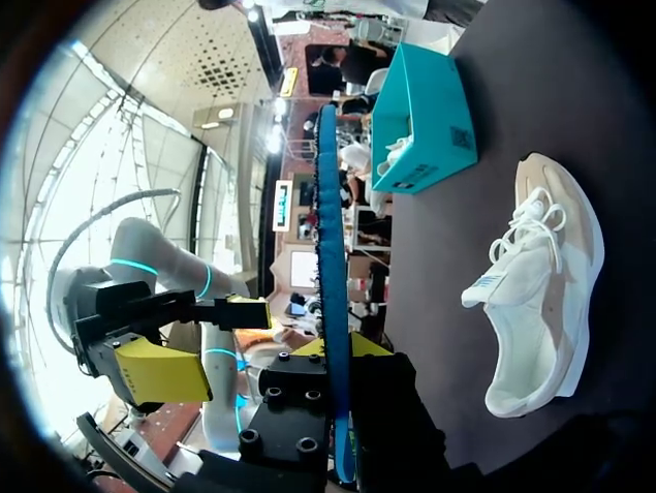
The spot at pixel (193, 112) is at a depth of 4.62m.
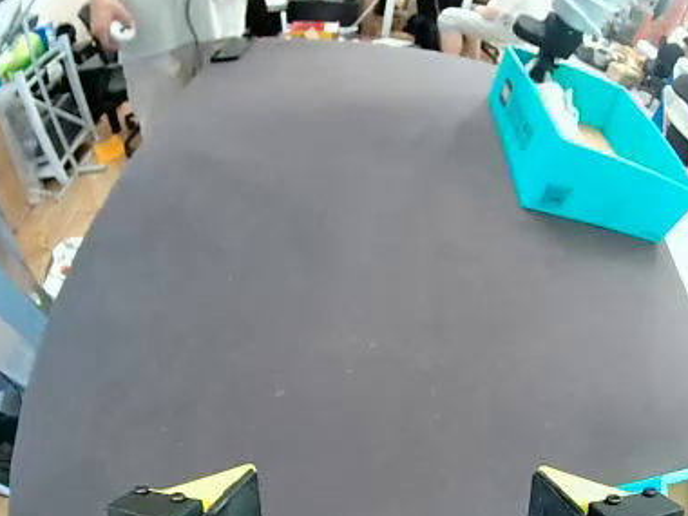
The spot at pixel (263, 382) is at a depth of 0.36m.
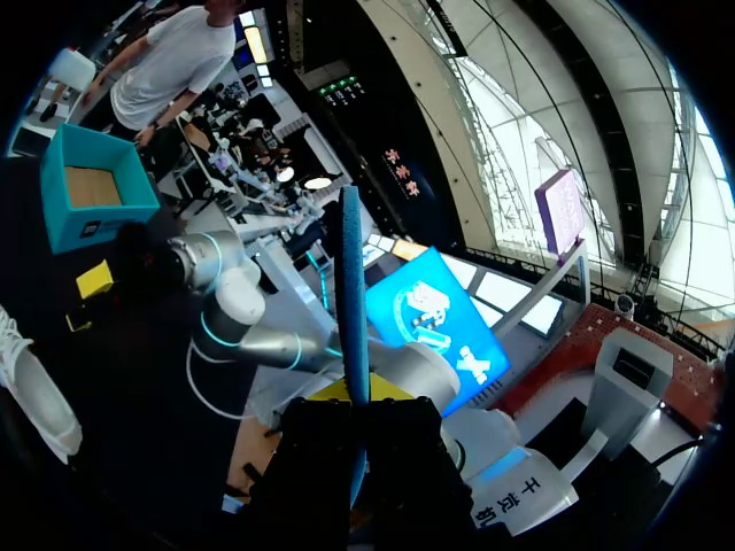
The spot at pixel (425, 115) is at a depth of 5.08m.
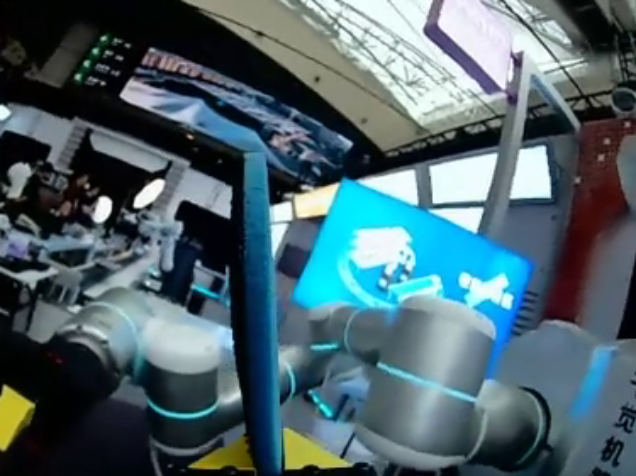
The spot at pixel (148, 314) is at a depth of 0.44m.
